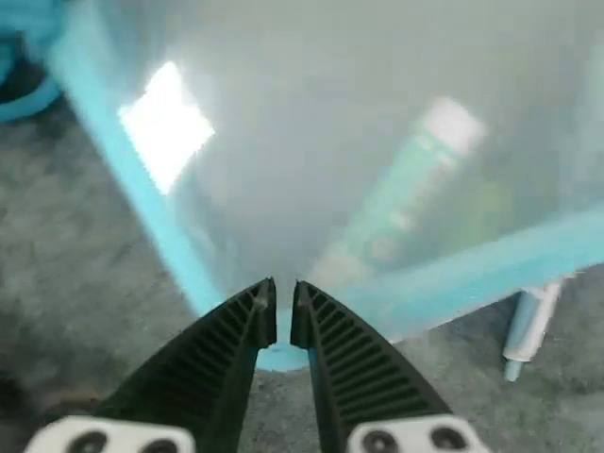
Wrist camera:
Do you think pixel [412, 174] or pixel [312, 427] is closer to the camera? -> Pixel [412, 174]
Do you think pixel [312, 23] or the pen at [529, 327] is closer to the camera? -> Pixel [312, 23]
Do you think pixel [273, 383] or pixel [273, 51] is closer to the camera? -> Pixel [273, 51]
